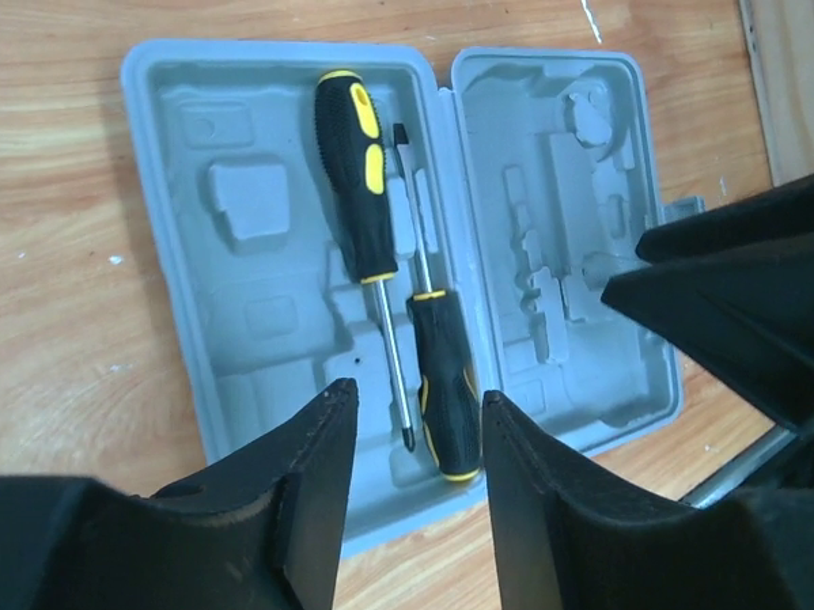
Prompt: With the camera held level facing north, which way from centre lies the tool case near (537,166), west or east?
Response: east

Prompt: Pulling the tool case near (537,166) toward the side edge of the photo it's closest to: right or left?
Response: right

